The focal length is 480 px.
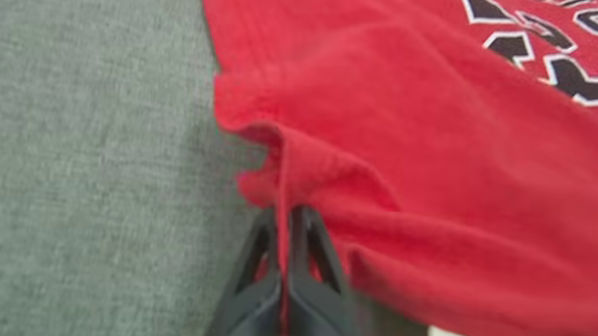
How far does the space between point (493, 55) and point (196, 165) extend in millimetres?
138

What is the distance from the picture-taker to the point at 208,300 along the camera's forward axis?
0.376 ft

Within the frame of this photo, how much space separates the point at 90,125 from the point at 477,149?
0.120 m

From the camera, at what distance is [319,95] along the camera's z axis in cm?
15.1

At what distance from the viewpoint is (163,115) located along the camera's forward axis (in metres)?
0.139

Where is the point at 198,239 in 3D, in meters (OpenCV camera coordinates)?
(-0.026, 0.018, 0.122)

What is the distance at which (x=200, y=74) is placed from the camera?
15.3 cm

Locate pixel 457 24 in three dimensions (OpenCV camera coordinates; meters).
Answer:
(0.069, -0.063, 0.214)

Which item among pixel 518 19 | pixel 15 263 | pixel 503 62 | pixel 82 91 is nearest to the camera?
pixel 15 263

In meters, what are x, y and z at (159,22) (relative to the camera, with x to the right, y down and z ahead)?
(-0.048, -0.050, 0.161)

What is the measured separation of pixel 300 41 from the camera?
168mm

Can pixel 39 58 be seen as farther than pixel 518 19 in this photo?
No

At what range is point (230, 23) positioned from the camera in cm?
16.9

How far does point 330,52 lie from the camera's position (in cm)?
16.1

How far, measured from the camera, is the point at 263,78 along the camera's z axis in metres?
0.149

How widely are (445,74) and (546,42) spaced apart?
94 mm

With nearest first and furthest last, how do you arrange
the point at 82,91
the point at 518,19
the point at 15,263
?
the point at 15,263
the point at 82,91
the point at 518,19

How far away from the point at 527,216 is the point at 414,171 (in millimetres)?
40

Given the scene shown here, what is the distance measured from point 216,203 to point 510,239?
0.091 metres

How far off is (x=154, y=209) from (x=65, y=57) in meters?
0.057

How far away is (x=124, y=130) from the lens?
131 millimetres

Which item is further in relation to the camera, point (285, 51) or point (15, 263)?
point (285, 51)

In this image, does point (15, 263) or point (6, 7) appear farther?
point (6, 7)
